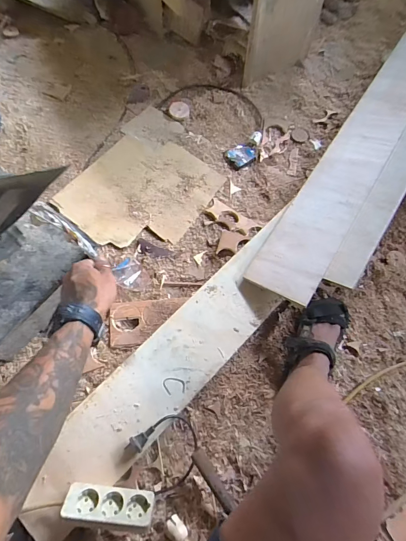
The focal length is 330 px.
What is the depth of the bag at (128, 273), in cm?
80.8
